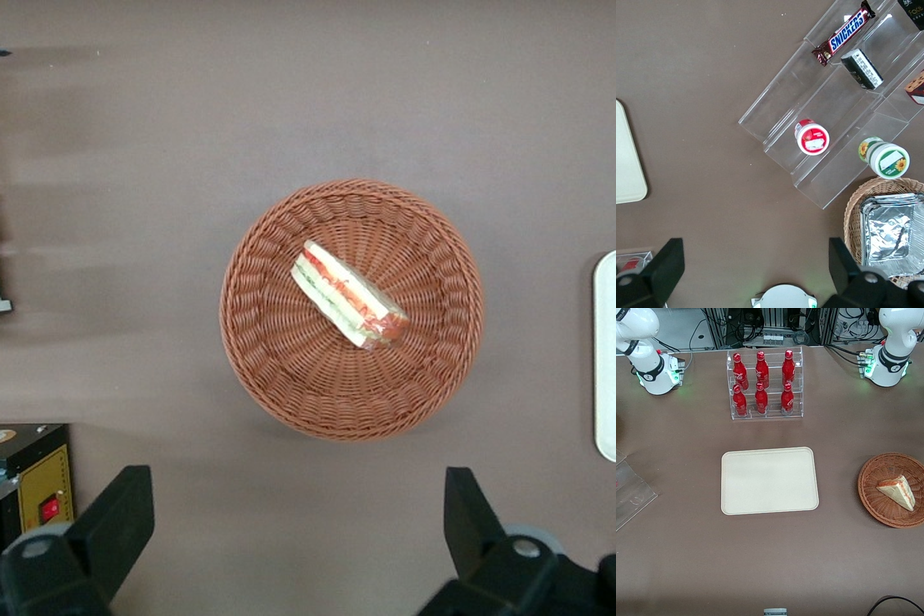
Q1. Find the real distance, not the image one, between the woven wall at [245, 373] and point [588, 466].
[a] 76.6 centimeters
[b] 44.2 centimeters
[c] 132.6 centimeters
[d] 25.5 centimeters
A1. b

Q2. From this vantage point, how far off is the woven wall at [245, 373]?
[a] 29.1 centimeters
[b] 56.9 centimeters
[c] 14.9 centimeters
[d] 7.6 centimeters
A2. b

Q3. What is the true 3D distance from point [204, 545] to point [521, 450]?
[a] 42.6 centimeters
[b] 29.7 centimeters
[c] 20.8 centimeters
A3. a

Q4. Need depth of point [256, 387] from the camera.
[a] 57.1 centimeters
[b] 33.1 centimeters
[c] 11.1 centimeters
[d] 19.2 centimeters
A4. a

Q5. how far away is point [498, 456] from point [487, 429]
[a] 2.4 centimeters
[b] 3.8 centimeters
[c] 1.5 centimeters
[d] 6.2 centimeters
A5. b

Q6. Say the depth of point [498, 456].
[a] 60.8 centimeters
[b] 124.6 centimeters
[c] 87.1 centimeters
A6. a

Q7. Q: distance between point [502, 268] and point [256, 387]?
[a] 32.4 centimeters
[b] 17.3 centimeters
A7. a

